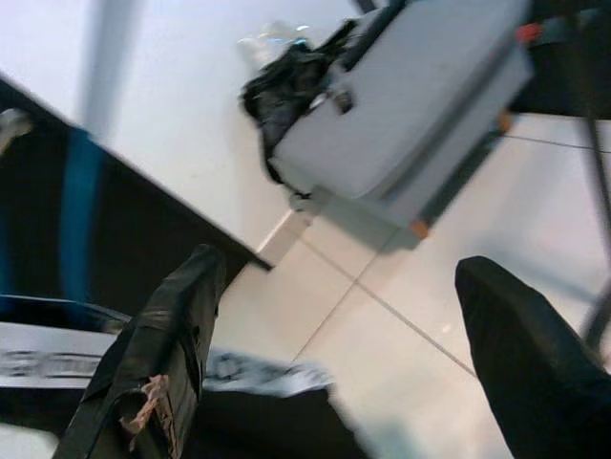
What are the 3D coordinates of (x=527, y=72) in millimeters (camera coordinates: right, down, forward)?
(482, -329, 837)

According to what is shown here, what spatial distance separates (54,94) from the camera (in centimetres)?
85.8

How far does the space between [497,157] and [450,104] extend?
0.270 m

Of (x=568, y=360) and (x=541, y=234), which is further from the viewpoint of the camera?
(x=541, y=234)

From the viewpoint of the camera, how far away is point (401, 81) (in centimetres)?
78.7

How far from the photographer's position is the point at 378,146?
0.735m

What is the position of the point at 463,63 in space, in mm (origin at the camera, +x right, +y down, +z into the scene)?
(304, -307, 740)

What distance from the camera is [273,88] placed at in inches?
37.01

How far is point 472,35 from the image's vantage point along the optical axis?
75.3 cm

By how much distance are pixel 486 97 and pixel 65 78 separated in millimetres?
908

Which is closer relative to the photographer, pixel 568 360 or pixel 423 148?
pixel 568 360

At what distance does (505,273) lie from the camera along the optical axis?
3.50 inches

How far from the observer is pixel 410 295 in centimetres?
88.8

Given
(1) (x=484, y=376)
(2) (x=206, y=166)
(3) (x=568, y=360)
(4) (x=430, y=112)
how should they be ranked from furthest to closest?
(2) (x=206, y=166) → (4) (x=430, y=112) → (1) (x=484, y=376) → (3) (x=568, y=360)

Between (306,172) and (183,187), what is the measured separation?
380 mm

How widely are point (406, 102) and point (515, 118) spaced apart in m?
0.381

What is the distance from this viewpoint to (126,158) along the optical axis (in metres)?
0.964

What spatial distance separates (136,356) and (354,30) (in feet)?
3.647

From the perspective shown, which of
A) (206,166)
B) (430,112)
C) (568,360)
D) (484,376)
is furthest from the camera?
(206,166)

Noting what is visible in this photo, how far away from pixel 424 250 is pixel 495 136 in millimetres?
341

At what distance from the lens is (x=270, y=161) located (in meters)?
0.998

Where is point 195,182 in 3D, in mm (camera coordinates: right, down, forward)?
(-299, -115, 1060)
